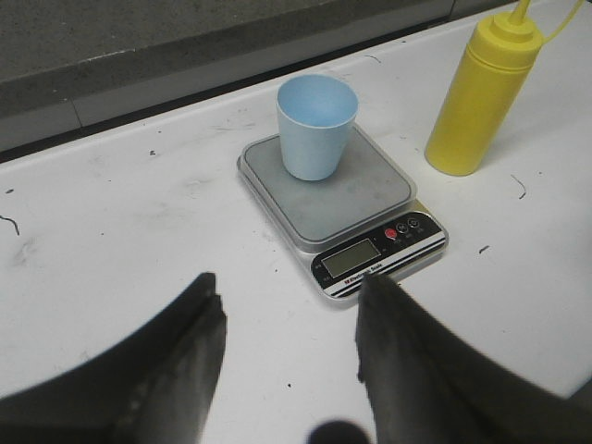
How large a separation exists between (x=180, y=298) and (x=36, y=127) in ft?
1.576

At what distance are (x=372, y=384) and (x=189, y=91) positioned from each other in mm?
519

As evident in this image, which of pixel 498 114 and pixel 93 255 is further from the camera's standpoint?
pixel 498 114

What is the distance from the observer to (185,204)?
475 mm

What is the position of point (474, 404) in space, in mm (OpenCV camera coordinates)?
(26, 29, 66)

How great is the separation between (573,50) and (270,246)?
0.604m

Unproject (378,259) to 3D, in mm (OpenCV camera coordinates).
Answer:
(76, 54, 420)

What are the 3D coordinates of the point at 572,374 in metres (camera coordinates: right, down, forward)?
(0.231, 0.145, 0.384)

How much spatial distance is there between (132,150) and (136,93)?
0.224 feet

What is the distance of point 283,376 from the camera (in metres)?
0.369

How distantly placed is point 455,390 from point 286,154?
37.4 cm

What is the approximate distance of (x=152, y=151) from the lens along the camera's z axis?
522 millimetres

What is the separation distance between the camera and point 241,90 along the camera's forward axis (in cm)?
60.3

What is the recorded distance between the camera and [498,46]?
1.329ft

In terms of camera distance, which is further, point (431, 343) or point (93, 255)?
point (93, 255)

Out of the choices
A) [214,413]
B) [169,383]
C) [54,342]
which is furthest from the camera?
[54,342]

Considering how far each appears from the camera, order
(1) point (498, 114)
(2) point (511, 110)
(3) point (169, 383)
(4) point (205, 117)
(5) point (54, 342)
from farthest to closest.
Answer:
(2) point (511, 110) → (4) point (205, 117) → (1) point (498, 114) → (5) point (54, 342) → (3) point (169, 383)

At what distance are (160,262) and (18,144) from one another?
8.85 inches

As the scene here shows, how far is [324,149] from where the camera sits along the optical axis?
41.0 centimetres

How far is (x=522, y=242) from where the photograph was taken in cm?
47.0

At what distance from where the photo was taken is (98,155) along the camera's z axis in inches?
20.17

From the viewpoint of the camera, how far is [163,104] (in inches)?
22.26

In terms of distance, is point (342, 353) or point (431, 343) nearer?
point (431, 343)
